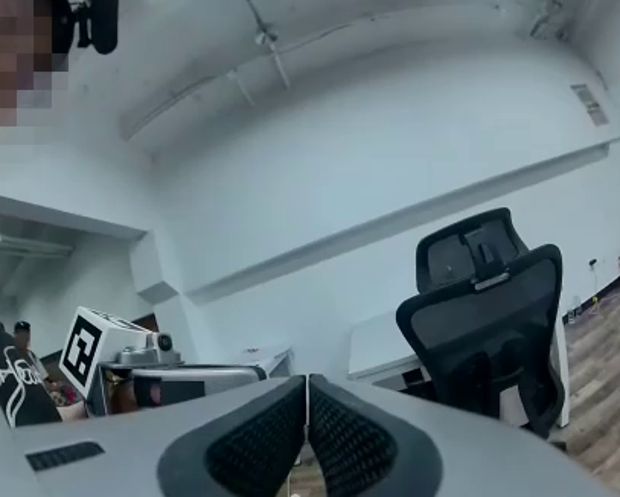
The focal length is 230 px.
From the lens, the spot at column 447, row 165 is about one hundred sixty-four centimetres away.
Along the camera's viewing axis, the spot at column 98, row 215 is one hundred thirty-seven centimetres out.
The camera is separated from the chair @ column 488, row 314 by fifty-one centimetres.
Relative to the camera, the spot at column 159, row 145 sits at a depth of two hundred eight centimetres.
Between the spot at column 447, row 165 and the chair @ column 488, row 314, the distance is one hundred fifty-four centimetres.
